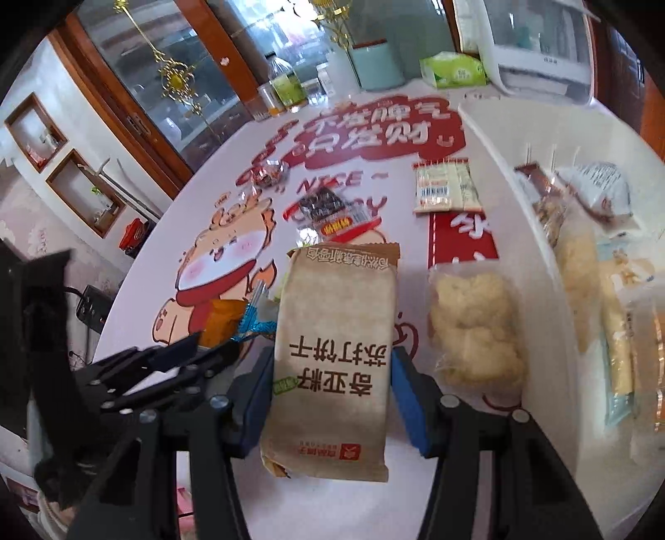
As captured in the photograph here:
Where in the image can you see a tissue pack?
(452, 70)

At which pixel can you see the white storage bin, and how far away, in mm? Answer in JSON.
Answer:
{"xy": [535, 233], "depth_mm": 89}

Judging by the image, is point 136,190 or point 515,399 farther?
point 136,190

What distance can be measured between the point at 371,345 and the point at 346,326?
1.5 cm

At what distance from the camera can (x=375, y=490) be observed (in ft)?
0.417

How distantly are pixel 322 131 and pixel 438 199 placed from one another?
1.048 ft

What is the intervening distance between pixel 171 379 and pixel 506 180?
225mm

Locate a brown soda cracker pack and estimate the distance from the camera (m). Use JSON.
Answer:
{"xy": [336, 352], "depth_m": 0.112}

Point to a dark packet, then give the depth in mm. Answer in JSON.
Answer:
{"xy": [323, 208], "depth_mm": 259}

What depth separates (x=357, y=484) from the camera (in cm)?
13.3

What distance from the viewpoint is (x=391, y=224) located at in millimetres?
239

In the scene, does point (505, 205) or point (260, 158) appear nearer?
point (505, 205)

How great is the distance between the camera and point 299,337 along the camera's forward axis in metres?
0.114

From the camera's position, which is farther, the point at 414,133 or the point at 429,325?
the point at 414,133

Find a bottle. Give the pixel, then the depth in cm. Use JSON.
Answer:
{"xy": [284, 83], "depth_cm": 51.5}

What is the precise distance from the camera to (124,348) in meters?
0.317

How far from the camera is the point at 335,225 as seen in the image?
9.85 inches

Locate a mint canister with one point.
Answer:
(375,67)

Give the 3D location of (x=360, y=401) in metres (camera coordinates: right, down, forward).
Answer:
(0.012, 0.051, 0.103)

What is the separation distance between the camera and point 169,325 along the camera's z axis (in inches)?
11.49

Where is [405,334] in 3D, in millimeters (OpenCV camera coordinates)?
(53, 36, 180)

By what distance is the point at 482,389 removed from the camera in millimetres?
122
